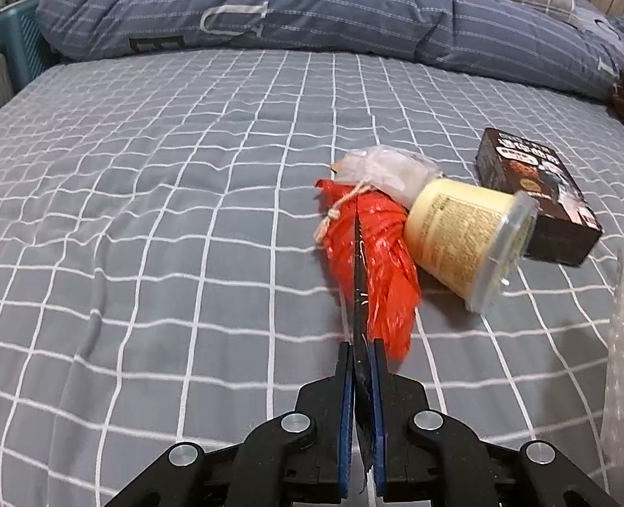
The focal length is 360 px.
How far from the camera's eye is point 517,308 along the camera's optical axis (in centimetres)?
22.9

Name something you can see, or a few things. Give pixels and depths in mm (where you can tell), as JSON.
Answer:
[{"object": "blue duvet", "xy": [303, 4], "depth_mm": 606}, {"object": "grey checked sheet", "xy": [128, 236], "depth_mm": 263}, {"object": "dark snack box", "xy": [543, 190], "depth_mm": 255}, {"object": "clear wrapper", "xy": [392, 170]}, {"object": "yellow yoghurt tub", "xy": [467, 242], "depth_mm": 191}, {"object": "red plastic bag", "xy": [382, 266], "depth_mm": 198}]

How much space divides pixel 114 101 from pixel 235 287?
0.481 metres

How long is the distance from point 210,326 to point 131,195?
17.2cm

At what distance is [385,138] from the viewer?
0.397 metres

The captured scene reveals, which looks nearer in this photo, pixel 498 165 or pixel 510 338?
pixel 510 338

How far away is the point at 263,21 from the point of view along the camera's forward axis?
640 mm

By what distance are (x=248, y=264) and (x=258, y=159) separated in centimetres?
13.9

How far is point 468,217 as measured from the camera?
0.637ft

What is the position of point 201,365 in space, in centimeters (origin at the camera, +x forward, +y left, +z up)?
(19.3, 6.5, -6.3)

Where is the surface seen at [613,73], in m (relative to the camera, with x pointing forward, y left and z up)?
(0.637, -0.812, 0.527)

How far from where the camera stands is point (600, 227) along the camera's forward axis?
0.749 ft

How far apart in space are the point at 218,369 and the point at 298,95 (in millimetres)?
424

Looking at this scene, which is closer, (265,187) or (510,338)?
(510,338)

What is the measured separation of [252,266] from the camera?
25.1cm

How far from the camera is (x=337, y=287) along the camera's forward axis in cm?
24.3

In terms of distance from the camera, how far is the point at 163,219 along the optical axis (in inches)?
10.95

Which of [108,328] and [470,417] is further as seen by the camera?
[108,328]
